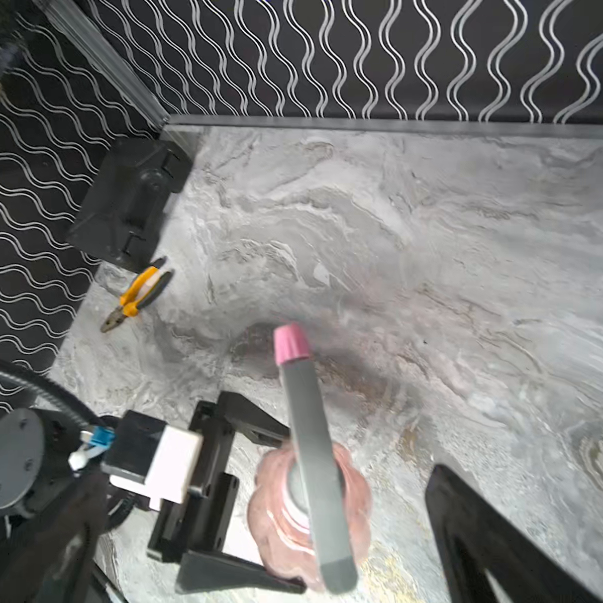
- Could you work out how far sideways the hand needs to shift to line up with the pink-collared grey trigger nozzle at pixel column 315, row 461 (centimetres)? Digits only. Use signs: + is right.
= 1.6
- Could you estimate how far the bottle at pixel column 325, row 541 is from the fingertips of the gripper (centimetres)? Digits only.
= 3.6
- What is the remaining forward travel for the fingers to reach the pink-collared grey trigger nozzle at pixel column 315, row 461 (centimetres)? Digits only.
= 2.0
